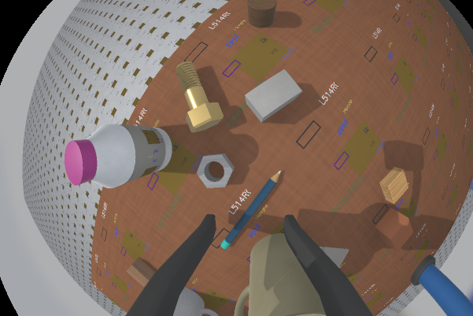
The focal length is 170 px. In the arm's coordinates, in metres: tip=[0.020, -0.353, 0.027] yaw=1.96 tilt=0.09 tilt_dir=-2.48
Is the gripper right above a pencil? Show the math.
Pencil: pixel (250, 210)
Where the gripper would land: (250, 218)
Offset right in the image: about 0.001 m
Offset up in the image: about 0.009 m
Image right, in the arm's axes = (cos(yaw), sin(yaw)) = (cos(1.96), sin(1.96)) = (-0.379, 0.925)
Image up, in the arm's axes = (-sin(yaw), cos(yaw)) = (-0.925, -0.379)
Move = offset right * image right + offset up * image up = 0.001 * (-0.379, 0.925) + 0.009 * (-0.925, -0.379) = (-0.009, -0.002) m
New position = tip + move = (0.020, -0.353) + (-0.009, -0.002) = (0.011, -0.355) m
Length of the move = sqrt((-0.009)^2 + (-0.002)^2) = 0.009 m
Lined up (within 0.02 m)? 0.009 < 0.02, so yes
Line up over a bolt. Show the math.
Bolt: pixel (197, 100)
Where the gripper would land: (250, 218)
Offset right in the image: about -0.050 m
Offset up in the image: about 0.121 m
Image right, in the arm's axes = (cos(yaw), sin(yaw)) = (cos(1.96), sin(1.96)) = (-0.379, 0.925)
Image up, in the arm's axes = (-sin(yaw), cos(yaw)) = (-0.925, -0.379)
Move = offset right * image right + offset up * image up = -0.050 * (-0.379, 0.925) + 0.121 * (-0.925, -0.379) = (-0.093, -0.092) m
New position = tip + move = (0.020, -0.353) + (-0.093, -0.092) = (-0.073, -0.445) m
Length of the move = sqrt((-0.093)^2 + (-0.092)^2) = 0.131 m
Lined up already (within 0.02 m)? 0.131 >= 0.02, so no
